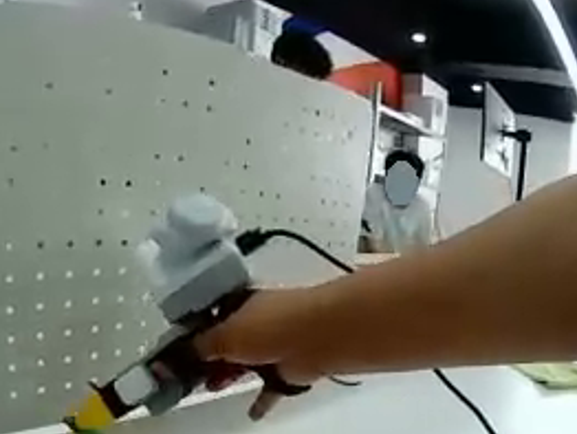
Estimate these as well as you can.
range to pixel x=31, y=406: 33.1 cm
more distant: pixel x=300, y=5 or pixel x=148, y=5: pixel x=300, y=5
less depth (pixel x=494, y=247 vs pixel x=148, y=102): pixel x=494, y=247
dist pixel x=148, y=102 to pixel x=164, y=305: 18.8 cm
